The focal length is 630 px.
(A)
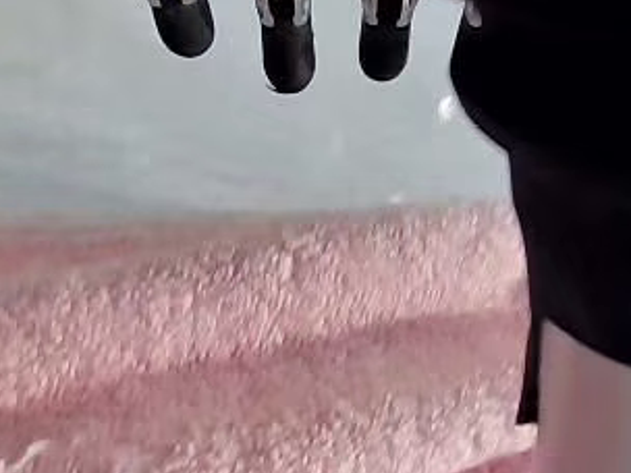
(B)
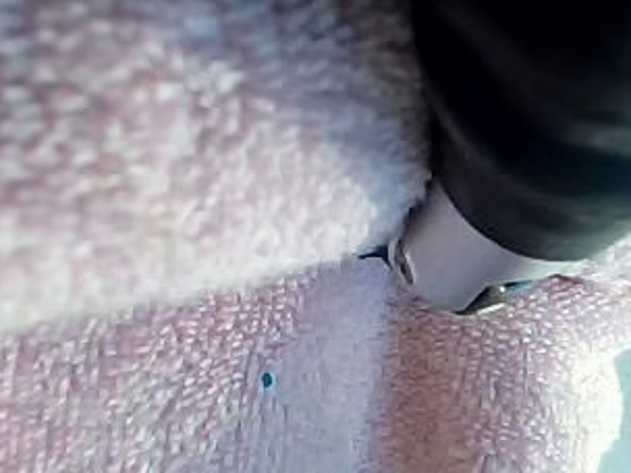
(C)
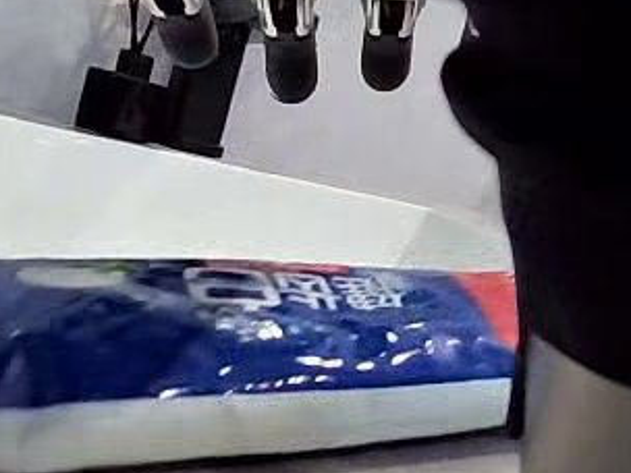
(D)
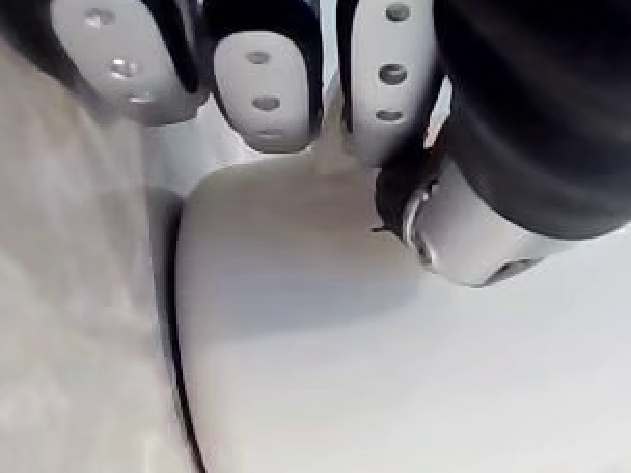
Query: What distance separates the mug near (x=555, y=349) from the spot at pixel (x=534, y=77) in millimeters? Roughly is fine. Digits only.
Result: 71
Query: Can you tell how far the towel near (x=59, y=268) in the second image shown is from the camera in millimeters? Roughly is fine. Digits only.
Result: 75
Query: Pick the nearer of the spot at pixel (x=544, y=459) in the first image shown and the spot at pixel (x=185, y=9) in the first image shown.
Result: spot at pixel (x=544, y=459) in the first image shown
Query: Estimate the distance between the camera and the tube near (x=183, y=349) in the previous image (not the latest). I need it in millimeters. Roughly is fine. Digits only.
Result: 83
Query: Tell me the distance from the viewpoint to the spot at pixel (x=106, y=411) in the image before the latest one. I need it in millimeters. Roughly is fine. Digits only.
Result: 76
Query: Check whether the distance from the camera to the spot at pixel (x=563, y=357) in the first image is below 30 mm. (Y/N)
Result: N
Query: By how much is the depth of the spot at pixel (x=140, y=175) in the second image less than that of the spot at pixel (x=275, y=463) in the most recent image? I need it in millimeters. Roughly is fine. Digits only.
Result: 55
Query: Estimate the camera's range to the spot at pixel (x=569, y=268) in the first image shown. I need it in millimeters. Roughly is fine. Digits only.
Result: 67
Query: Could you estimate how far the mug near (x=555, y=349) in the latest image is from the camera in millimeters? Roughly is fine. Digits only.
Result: 118
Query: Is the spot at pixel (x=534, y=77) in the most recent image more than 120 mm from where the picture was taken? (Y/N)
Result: N
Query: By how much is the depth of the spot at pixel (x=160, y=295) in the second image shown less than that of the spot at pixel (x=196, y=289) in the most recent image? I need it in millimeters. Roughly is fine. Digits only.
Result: 41
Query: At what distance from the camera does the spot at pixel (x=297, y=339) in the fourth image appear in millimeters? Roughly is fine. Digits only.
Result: 123
